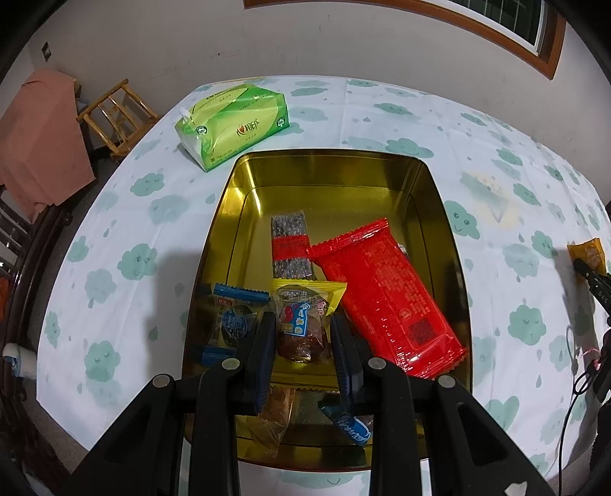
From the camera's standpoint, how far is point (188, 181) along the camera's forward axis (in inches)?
10.18

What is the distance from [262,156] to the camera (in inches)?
7.79

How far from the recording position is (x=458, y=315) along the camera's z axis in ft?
0.433

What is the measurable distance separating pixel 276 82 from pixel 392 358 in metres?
0.530

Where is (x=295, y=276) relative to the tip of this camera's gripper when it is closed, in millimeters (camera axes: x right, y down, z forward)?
(-6, -24, 23)

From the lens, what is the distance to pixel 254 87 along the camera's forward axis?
0.815 ft

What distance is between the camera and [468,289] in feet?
0.584

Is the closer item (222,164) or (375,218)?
(375,218)

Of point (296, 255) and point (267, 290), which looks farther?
point (267, 290)

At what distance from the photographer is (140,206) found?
24.8 cm

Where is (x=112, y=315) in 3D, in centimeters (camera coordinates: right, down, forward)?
(-20.4, 6.0, 18.2)

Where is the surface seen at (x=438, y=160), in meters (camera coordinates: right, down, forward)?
(0.180, -0.133, 0.258)

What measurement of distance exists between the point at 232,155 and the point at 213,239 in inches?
6.20

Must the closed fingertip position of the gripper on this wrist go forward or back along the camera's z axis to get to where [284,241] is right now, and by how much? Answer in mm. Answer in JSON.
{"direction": "forward", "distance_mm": 37}

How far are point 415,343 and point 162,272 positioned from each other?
22.3 cm

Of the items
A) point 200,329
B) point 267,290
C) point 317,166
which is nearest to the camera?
point 200,329

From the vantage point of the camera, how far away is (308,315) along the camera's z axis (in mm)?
115

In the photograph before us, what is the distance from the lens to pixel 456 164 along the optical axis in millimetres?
254

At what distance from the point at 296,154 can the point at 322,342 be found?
163 mm

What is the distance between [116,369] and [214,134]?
0.281 metres

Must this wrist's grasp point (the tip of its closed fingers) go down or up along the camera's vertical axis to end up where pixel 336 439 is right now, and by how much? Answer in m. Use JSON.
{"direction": "down", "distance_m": 0.096}

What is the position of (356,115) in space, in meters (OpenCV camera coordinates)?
(0.081, -0.225, 0.310)

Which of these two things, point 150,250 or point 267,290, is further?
point 150,250

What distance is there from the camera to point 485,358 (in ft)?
0.483

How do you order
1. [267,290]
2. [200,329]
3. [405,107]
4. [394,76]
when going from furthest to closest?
1. [394,76]
2. [405,107]
3. [267,290]
4. [200,329]

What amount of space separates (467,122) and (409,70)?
75.3 centimetres

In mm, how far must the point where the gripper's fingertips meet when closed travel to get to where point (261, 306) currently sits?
56
